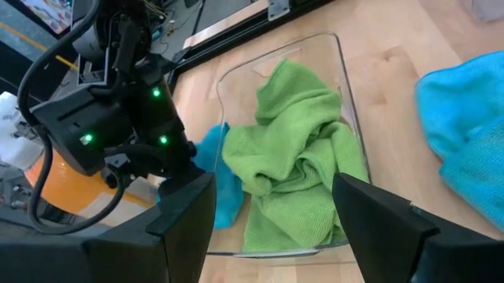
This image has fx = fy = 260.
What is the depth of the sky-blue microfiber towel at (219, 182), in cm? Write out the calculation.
True span ≈ 15.3 cm
Endpoints: (208, 131), (229, 227)
Span in pixels = √((229 - 208)² + (227 - 131)²) = 98 px
Distance = focal length · true span / span in pixels = 260 · 15.3 / 98 = 40.6 cm
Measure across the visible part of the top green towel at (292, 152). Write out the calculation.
True span ≈ 21.6 cm
Endpoints: (274, 71), (313, 246)
Span in pixels = √((313 - 274)² + (246 - 71)²) = 179 px
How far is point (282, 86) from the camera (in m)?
0.331
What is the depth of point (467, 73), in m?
0.264
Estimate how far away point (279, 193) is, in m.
0.282
